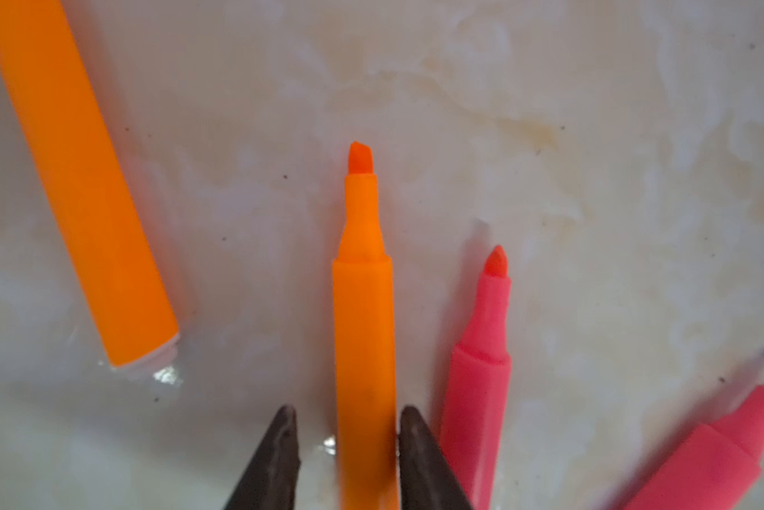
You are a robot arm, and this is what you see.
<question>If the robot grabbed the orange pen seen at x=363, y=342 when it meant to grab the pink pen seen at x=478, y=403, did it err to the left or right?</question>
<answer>left</answer>
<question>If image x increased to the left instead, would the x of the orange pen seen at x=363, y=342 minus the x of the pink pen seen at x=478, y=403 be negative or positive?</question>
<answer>positive</answer>
